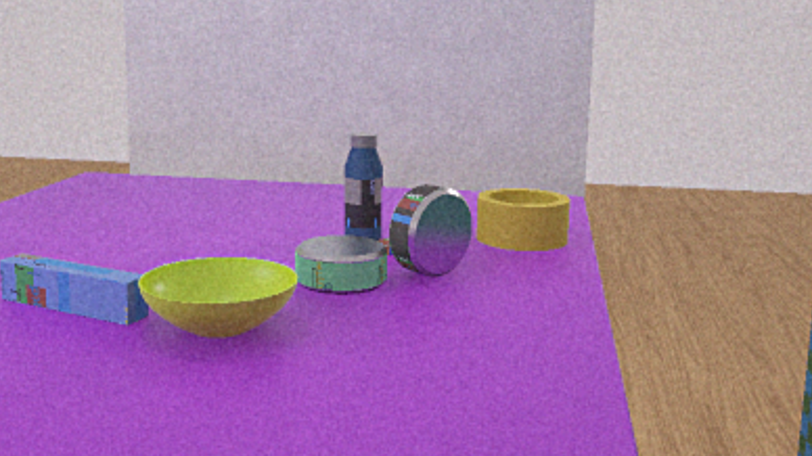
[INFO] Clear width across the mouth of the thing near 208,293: 5in
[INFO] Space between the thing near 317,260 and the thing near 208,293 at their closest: 2in
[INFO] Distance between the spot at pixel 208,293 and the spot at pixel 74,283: 4in
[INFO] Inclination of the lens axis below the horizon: 14 degrees
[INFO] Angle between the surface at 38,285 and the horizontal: 90 degrees
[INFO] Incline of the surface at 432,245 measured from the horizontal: 90 degrees
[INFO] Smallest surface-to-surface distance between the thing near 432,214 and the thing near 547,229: 3in
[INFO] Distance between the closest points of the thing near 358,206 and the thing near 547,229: 4in
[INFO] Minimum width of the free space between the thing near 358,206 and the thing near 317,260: 4in
